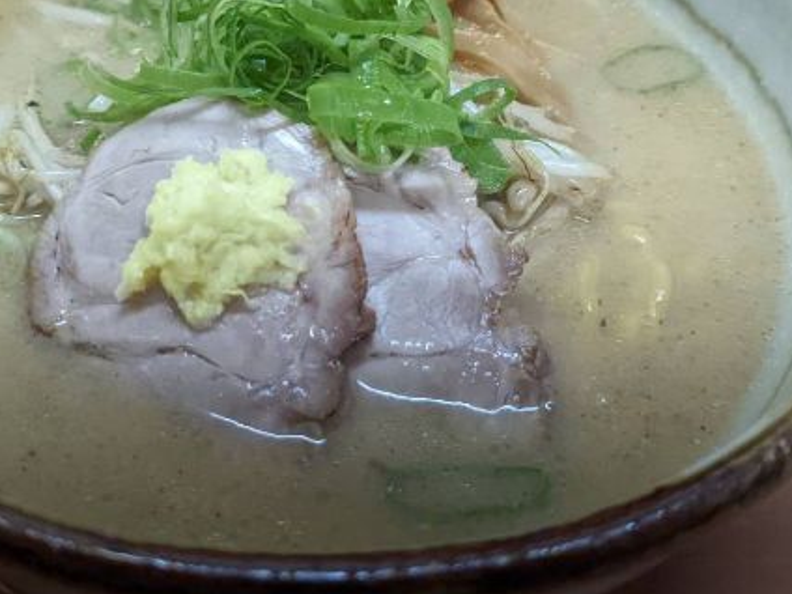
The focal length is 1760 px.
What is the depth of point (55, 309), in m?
0.292
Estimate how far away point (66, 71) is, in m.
0.345
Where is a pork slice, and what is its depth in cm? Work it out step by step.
Pixel: (254, 331)
Endpoints: (75, 189), (340, 365)
Size in the image = √((340 − 75)² + (365 − 189)²) = 318 px
Actual size ≈ 5.1 cm
Distance = focal length × actual size ÷ size in the image = 1760 × 5.1 ÷ 318 = 28.2 cm
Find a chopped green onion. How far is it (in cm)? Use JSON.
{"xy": [309, 40], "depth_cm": 30.3}
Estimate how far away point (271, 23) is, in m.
0.302
